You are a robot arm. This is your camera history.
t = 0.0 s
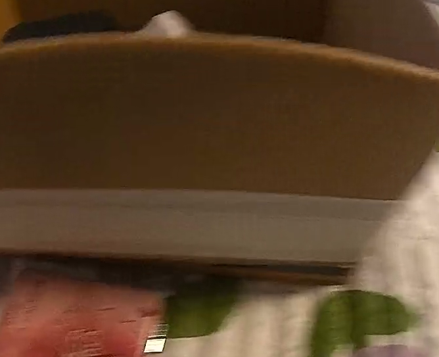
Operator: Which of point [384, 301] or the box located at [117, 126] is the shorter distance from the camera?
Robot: The box located at [117, 126].
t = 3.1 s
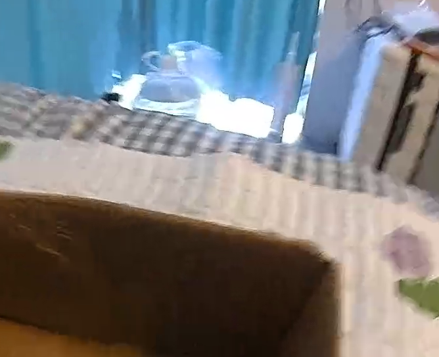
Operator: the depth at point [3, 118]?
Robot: About 0.362 m.
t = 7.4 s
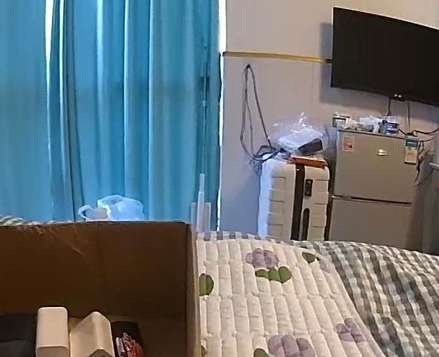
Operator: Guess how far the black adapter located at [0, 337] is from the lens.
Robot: About 0.291 m.
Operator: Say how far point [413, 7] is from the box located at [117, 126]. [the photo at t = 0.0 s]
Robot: About 0.103 m.
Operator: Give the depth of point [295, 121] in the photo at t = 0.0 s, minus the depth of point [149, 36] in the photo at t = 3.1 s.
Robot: -1.946 m.
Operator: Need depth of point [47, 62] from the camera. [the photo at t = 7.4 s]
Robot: About 2.074 m.
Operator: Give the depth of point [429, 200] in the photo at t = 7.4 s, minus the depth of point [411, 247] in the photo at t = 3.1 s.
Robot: 1.673 m.
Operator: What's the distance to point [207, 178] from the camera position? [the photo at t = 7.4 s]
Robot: About 2.278 m.
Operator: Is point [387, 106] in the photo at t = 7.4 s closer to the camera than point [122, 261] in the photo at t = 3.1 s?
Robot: No.
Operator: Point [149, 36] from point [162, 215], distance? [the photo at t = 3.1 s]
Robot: About 2.078 m.
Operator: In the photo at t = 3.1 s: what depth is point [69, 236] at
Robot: About 0.144 m.
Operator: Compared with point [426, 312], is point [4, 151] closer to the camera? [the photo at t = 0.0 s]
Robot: Yes.
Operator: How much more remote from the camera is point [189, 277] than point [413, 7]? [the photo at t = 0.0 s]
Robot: About 0.048 m.
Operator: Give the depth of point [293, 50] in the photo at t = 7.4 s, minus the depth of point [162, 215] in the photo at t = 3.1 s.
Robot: 1.926 m.
